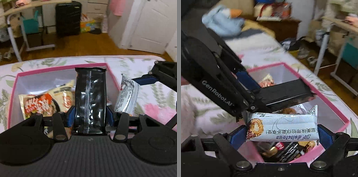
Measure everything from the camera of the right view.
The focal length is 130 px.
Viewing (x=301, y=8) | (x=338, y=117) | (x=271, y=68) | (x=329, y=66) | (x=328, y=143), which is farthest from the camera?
(x=301, y=8)

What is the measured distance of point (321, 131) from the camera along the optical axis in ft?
0.372

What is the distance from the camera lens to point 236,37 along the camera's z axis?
3.058 ft

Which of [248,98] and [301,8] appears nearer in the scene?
[248,98]

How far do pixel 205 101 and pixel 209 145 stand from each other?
0.390 metres

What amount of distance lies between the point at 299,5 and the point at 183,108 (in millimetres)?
1782

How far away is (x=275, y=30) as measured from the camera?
3.962 ft

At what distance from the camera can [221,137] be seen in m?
0.086

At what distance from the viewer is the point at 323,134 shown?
0.356 feet

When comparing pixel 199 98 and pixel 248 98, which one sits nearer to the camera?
pixel 248 98

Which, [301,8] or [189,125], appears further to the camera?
[301,8]

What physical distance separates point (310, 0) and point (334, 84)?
4.103 ft

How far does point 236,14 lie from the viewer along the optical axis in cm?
96.4

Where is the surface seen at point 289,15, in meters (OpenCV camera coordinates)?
(0.200, -0.790, 1.232)

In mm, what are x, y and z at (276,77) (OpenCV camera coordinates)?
(23, -40, 461)

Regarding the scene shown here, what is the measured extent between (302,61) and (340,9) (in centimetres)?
79.3

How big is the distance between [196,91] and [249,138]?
434 millimetres

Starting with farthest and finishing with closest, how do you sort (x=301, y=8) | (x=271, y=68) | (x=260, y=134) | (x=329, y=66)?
(x=301, y=8), (x=329, y=66), (x=271, y=68), (x=260, y=134)

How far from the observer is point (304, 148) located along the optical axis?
260 mm

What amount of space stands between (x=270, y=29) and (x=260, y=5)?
30.8 centimetres

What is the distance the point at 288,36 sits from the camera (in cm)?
130.4

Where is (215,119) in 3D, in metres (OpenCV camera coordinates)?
(-0.168, 0.091, 0.369)

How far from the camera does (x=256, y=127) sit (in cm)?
12.8
